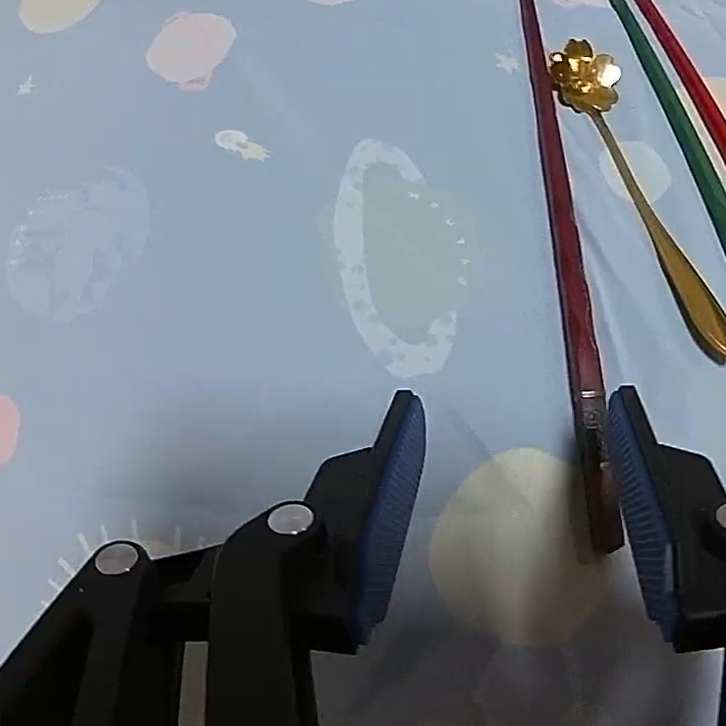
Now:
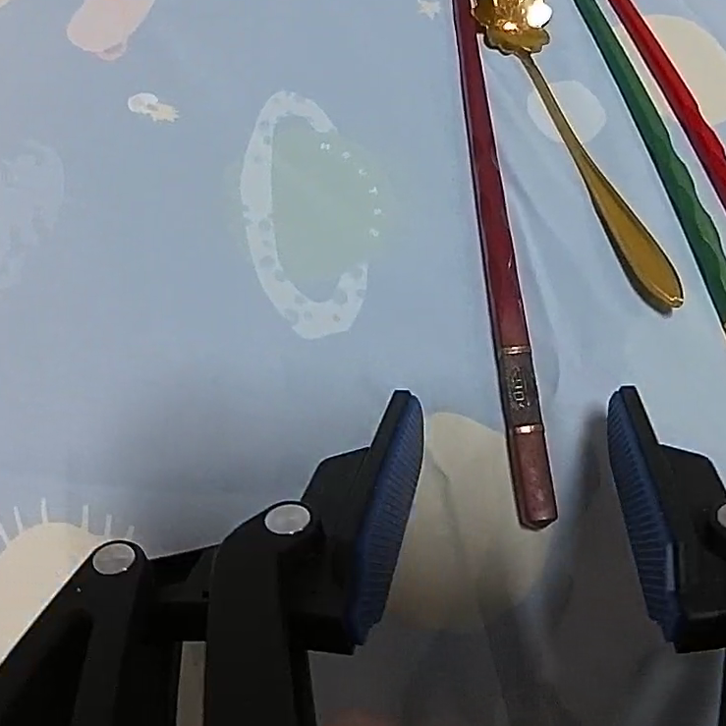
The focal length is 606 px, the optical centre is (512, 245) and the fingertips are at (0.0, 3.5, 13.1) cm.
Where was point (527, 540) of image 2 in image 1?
[596, 565]
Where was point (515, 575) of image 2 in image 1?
[583, 598]
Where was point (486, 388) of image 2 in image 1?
[563, 428]
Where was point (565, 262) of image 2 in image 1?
[635, 315]
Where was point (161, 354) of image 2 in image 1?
[256, 387]
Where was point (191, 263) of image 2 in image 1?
[285, 301]
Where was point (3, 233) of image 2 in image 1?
[85, 256]
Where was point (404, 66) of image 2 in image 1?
[485, 120]
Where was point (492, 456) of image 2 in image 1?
[568, 489]
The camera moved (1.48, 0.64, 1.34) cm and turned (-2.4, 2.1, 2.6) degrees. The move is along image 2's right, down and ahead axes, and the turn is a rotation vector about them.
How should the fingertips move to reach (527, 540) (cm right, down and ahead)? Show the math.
Same point in image 1: (596, 565)
Lens distortion: too large to triangulate
Estimated depth ≈ 11.7 cm
Right of the camera ≈ 0.3 cm
Down from the camera ≈ 6.2 cm
From the fingertips = (right, down, depth) - fingertips = (0.3, 6.2, 11.7) - (0.0, 3.5, 13.1) = (0.3, 2.7, -1.4) cm
Is that point where the fingertips would close? no
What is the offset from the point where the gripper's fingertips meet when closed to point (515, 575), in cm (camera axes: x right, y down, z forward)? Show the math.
Same point in image 1: (583, 598)
Lens distortion: too large to triangulate
Estimated depth ≈ 11.3 cm
Right of the camera ≈ 0.0 cm
Down from the camera ≈ 6.9 cm
From the fingertips = (right, down, depth) - fingertips = (0.0, 6.9, 11.3) - (0.0, 3.5, 13.1) = (0.0, 3.4, -1.8) cm
Is that point where the fingertips would close? no
